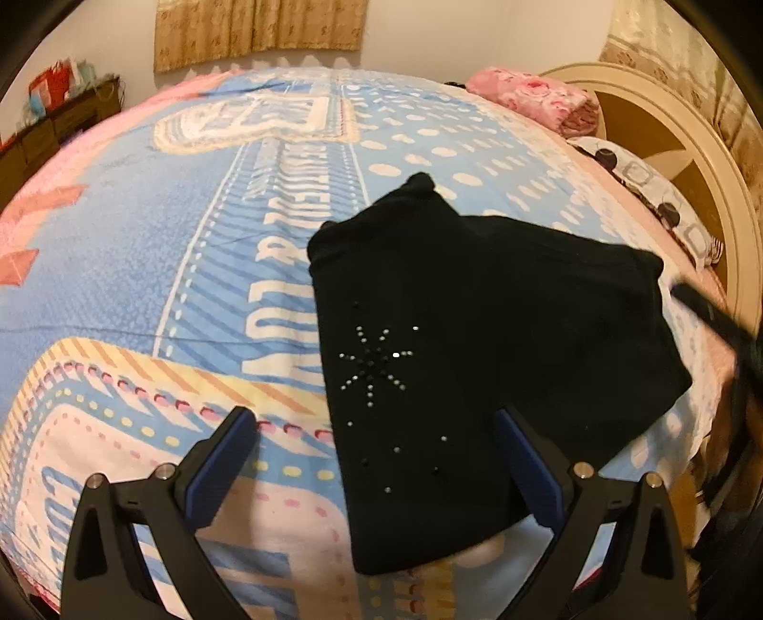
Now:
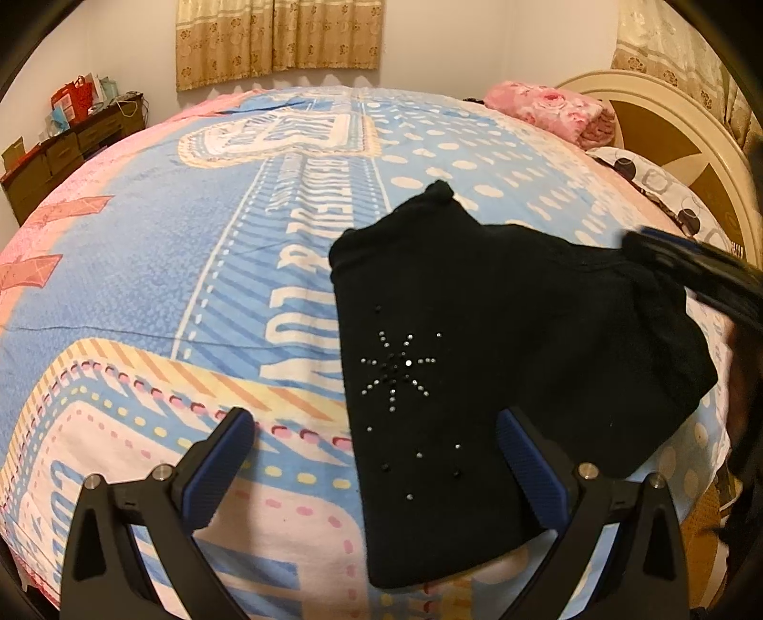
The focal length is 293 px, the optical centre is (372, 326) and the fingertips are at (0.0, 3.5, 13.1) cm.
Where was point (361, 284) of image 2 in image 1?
[341, 279]
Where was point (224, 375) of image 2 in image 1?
[207, 371]
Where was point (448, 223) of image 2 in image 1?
[429, 218]
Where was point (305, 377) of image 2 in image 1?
[287, 371]
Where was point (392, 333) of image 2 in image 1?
[370, 329]
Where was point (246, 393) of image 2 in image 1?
[229, 389]
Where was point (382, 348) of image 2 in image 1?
[359, 344]
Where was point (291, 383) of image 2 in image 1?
[273, 378]
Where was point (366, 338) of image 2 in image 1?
[344, 332]
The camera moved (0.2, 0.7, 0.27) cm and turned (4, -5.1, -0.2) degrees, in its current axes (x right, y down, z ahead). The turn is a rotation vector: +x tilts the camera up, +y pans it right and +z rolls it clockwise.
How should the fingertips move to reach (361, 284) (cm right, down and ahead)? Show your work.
In image 1: (341, 279)
Lens distortion: small
With the camera's turn undone = (341, 279) rotated by (-4, 5.1, 0.2) degrees = (367, 300)
Parallax in y = 300 - 284 = 16 px
Pixels from centre = 300 - 326 = -26 px
Depth = (focal length × move down - pixels from centre × move ahead) / parallax = (293 × 0.7 - (-26) × 0.27) / 16 = (205.1 - (-7.02)) / 16 = 212.12 / 16 = 13.3 cm
Right of the camera = (x - centre x) × depth / focal length = (361 - 372) × 13.3 / 293 = -0.5 cm
Down from the camera = (y - centre y) × depth / focal length = (284 - 326) × 13.3 / 293 = -1.9 cm
Offset = (right, down, depth) - fingertips = (-0.5, -1.9, 13.3) - (0.0, 3.5, 13.1) = (-0.5, -5.4, 0.2) cm
If I closed now, would that point be between the fingertips? no
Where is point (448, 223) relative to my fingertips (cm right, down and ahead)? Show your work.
In image 1: (429, 218)
Lens distortion: small
With the camera's turn undone = (429, 218) rotated by (-4, 5.1, 0.2) degrees = (455, 239)
Parallax in y = 239 - 223 = 16 px
Pixels from centre = 239 - 326 = -87 px
Depth = (focal length × move down - pixels from centre × move ahead) / parallax = (293 × 0.7 - (-87) × 0.27) / 16 = (205.1 - (-23.49)) / 16 = 228.59 / 16 = 14.3 cm
Right of the camera ≈ 3.9 cm
Down from the camera ≈ -5.3 cm
Offset = (right, down, depth) - fingertips = (3.9, -5.3, 14.3) - (0.0, 3.5, 13.1) = (3.9, -8.8, 1.2) cm
If I closed now, would that point be between the fingertips? no
